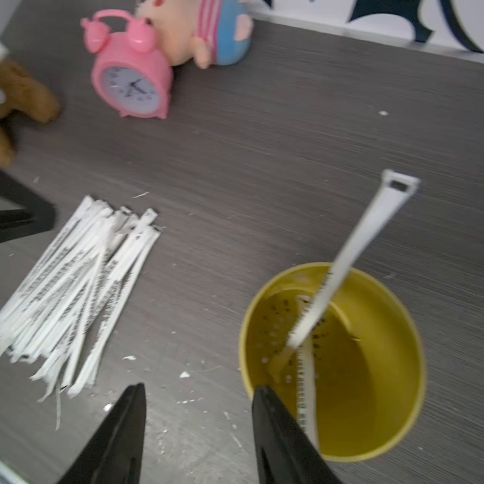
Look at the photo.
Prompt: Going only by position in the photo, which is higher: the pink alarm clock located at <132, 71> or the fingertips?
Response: The pink alarm clock located at <132, 71> is higher in the photo.

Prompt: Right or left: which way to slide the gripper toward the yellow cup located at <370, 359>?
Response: Right, no doubt.

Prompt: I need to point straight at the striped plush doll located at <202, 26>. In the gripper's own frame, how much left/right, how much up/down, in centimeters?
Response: You'd move 0.4 cm left and 16.7 cm up.

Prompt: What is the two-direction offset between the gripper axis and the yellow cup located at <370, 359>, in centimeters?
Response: The gripper should go 14.1 cm right and 9.9 cm down.

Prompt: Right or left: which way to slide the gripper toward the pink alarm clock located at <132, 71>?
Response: Left, no doubt.

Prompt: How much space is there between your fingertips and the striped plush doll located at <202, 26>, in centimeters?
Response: Something like 42.3 cm.

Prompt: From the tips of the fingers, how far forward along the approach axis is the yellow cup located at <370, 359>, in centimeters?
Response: The yellow cup located at <370, 359>: 10.5 cm.

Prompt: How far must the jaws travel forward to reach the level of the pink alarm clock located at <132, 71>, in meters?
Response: About 0.352 m, forward only.

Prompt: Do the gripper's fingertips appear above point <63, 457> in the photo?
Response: Yes.

